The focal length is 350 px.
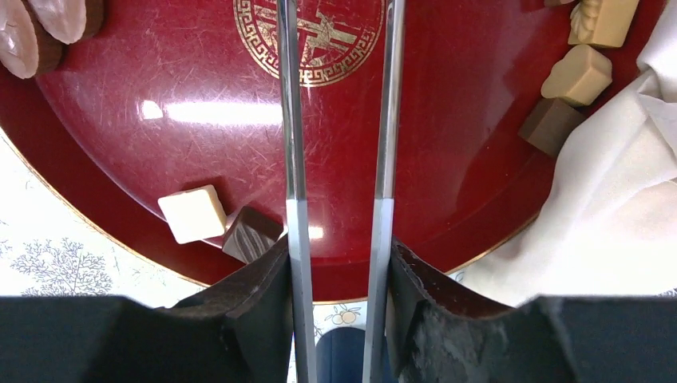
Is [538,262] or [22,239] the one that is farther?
[22,239]

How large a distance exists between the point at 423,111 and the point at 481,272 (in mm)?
93

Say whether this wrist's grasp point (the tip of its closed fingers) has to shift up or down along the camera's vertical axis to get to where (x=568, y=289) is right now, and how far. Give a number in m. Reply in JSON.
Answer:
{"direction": "down", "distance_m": 0.029}

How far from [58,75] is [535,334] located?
0.22 m

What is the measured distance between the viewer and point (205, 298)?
0.07m

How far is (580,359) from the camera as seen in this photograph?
0.100ft

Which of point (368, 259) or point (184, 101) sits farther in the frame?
point (368, 259)

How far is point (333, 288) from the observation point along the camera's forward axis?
0.647 feet

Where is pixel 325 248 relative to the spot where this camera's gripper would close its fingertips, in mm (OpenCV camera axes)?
(-9, 13, 56)

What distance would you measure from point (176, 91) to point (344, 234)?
117mm

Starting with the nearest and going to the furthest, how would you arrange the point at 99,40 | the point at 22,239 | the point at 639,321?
the point at 639,321 < the point at 99,40 < the point at 22,239

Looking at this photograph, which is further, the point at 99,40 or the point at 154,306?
the point at 154,306

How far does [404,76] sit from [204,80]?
0.10m

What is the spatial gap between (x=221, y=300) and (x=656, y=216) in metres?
0.19

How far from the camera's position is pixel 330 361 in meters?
0.21

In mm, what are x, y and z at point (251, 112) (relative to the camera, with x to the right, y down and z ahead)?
(-46, -42, 176)

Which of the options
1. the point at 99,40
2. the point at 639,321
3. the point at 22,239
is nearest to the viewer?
the point at 639,321

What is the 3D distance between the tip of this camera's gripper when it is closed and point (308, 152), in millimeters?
57

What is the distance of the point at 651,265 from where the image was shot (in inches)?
6.77

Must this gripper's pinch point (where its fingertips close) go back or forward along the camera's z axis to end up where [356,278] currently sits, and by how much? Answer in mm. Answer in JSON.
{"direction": "forward", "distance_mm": 51}

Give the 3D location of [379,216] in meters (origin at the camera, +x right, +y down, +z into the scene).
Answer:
(0.012, 0.007, 0.113)

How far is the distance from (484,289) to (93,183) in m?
0.22

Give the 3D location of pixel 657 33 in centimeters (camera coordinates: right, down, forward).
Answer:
(11.9, -6.1, 12.9)

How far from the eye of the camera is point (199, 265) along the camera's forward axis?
0.19m

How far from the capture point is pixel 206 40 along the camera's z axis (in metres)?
0.16

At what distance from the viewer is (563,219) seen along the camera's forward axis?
0.513 ft

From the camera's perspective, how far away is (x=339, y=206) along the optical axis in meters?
0.20
